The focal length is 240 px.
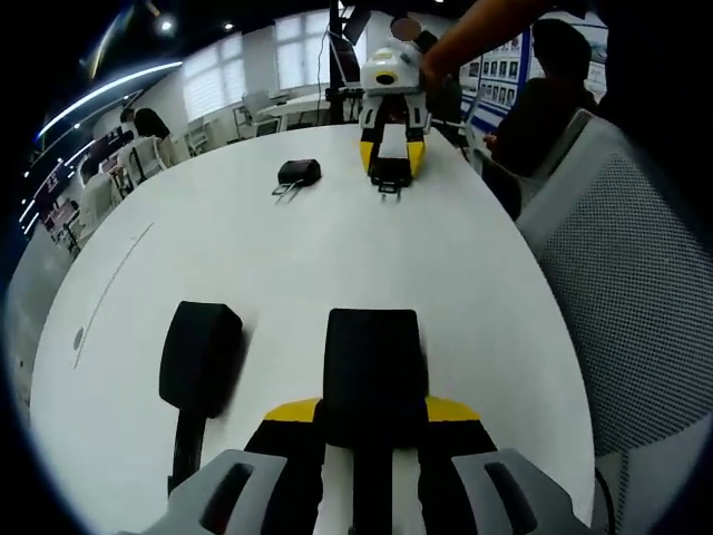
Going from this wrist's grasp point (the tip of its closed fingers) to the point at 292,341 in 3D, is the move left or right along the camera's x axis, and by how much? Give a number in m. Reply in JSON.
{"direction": "left", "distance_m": 0.052}

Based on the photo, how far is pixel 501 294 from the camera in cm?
16.4

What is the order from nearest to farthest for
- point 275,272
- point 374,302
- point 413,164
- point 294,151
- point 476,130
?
point 374,302 → point 275,272 → point 413,164 → point 294,151 → point 476,130

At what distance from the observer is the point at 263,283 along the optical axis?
0.179 m

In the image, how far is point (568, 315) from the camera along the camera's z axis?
16.3 centimetres

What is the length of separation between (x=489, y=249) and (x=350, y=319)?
0.506 feet

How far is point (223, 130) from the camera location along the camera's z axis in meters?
2.717

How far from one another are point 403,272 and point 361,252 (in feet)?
0.134

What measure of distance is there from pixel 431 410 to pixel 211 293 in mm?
190

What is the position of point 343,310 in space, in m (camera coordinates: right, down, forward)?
(-0.012, 0.013, 0.123)

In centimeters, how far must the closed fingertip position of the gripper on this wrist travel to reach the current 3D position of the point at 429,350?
4.6

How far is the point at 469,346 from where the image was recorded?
0.139 meters

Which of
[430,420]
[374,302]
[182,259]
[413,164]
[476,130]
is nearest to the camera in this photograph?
[430,420]

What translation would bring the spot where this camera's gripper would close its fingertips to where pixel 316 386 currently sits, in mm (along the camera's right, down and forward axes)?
(-33, 1, 11)

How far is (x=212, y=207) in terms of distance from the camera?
275 mm

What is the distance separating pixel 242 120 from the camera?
2733 mm

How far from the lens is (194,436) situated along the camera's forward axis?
95 millimetres

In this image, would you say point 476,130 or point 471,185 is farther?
point 476,130

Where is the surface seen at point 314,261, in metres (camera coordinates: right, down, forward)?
(-0.043, -0.019, 0.192)

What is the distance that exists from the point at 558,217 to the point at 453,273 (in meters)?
0.149

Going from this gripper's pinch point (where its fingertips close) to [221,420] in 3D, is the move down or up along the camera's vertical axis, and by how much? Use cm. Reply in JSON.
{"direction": "down", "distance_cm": 2.6}

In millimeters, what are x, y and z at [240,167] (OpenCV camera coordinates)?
(-248, -229, 371)

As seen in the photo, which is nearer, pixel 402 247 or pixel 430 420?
pixel 430 420

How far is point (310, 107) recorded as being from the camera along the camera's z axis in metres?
1.355

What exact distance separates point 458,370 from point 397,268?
0.091m

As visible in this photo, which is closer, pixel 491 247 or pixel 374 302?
pixel 374 302

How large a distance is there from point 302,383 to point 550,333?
0.181 meters
